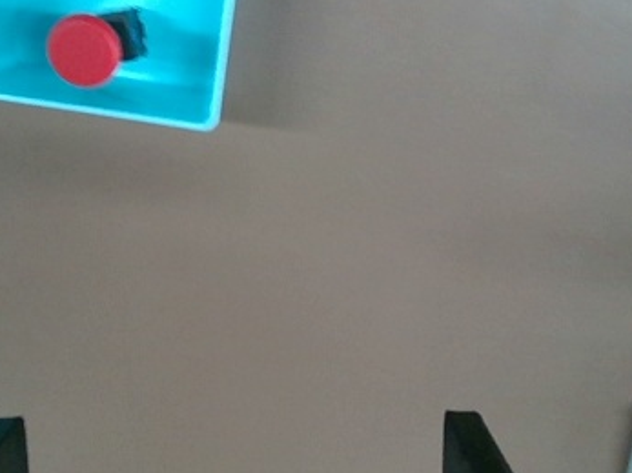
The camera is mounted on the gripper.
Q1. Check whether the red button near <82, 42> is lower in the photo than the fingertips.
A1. no

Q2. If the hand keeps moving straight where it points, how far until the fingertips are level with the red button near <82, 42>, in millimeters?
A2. 219mm

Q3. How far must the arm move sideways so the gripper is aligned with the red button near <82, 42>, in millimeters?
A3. left: 97mm

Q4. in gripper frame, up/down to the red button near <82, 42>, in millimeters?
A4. up: 108mm

